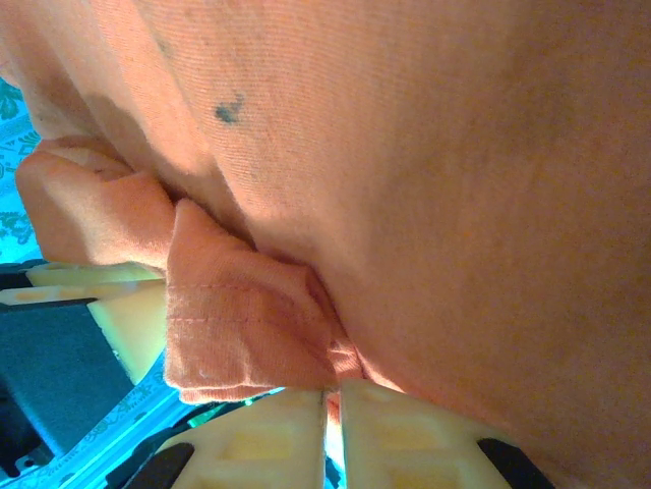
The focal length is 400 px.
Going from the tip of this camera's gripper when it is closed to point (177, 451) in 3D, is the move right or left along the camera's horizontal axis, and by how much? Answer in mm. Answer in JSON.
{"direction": "left", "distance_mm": 25}

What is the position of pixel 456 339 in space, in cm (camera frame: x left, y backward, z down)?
(-2.2, -6.9, 1.7)

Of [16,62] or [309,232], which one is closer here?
[309,232]

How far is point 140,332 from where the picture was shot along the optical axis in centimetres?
14.4

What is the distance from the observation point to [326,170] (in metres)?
0.060

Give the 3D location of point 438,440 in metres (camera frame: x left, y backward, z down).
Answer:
(-0.018, -0.065, 0.032)

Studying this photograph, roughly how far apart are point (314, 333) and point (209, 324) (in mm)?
23

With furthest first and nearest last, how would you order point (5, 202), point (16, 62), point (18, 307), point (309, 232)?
point (5, 202) → point (16, 62) → point (18, 307) → point (309, 232)

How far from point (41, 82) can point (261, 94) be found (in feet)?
0.484

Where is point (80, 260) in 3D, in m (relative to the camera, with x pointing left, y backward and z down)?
(0.086, -0.136, 0.006)

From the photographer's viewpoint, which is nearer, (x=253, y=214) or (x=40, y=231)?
(x=253, y=214)

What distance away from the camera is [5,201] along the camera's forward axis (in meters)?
0.456

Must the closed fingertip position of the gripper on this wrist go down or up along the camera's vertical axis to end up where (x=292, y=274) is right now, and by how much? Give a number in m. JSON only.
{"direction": "up", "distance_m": 0.029}

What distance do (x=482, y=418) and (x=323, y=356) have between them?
3.4 centimetres

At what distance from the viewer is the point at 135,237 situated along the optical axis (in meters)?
0.112

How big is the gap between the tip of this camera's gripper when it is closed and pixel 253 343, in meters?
0.025

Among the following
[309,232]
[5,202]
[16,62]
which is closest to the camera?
[309,232]

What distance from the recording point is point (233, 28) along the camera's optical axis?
0.051m

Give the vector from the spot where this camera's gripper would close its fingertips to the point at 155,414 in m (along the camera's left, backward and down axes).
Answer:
(0.311, -0.611, 0.268)

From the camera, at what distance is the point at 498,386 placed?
68 mm

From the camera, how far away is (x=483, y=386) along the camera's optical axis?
0.234 feet

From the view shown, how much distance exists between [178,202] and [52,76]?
0.283ft

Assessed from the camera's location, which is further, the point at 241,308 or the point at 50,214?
the point at 50,214

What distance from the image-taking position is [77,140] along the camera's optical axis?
16.8 centimetres

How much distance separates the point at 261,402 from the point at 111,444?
0.754 meters

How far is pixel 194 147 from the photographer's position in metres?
0.096

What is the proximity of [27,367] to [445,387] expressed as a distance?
0.132m
